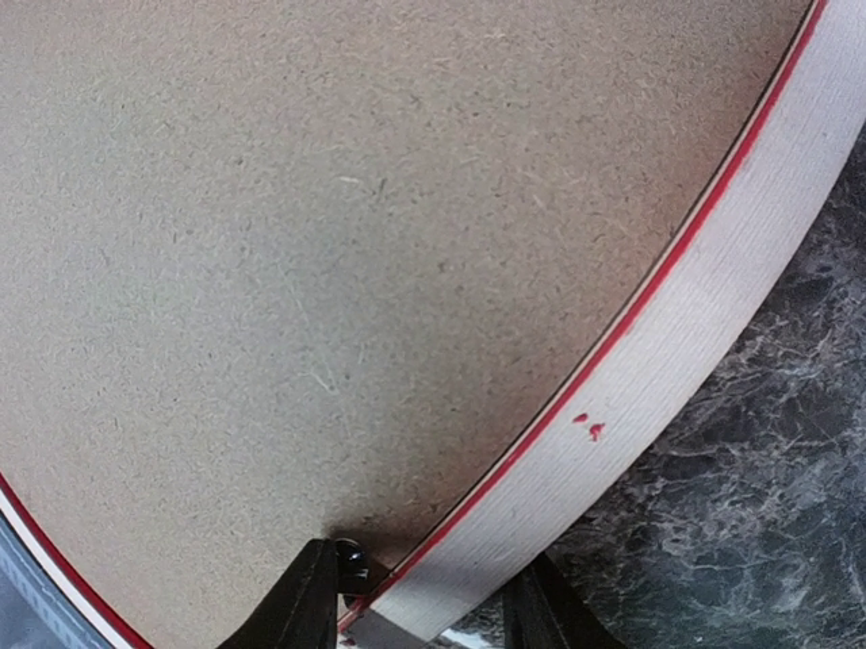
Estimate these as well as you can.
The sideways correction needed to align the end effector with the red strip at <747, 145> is 5.4 cm right.
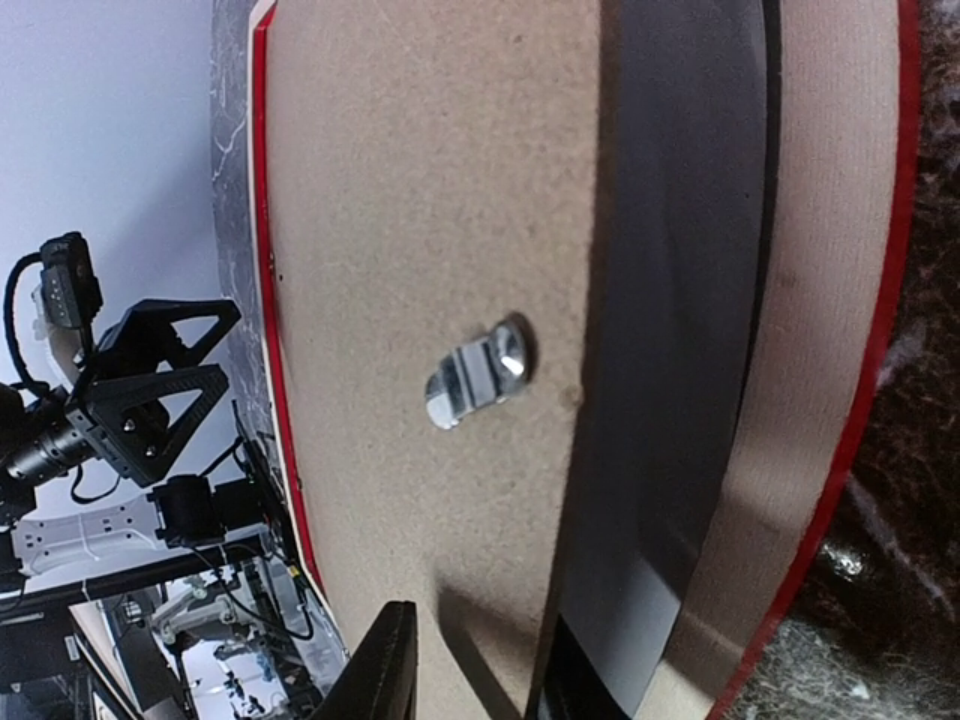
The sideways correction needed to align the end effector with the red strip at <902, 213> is 6.1 cm right.
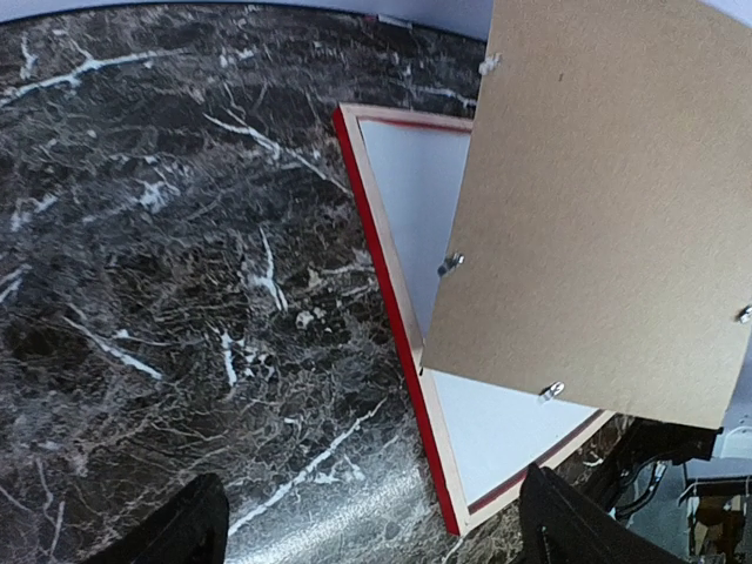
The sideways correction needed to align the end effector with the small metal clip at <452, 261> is 6.2 cm right.
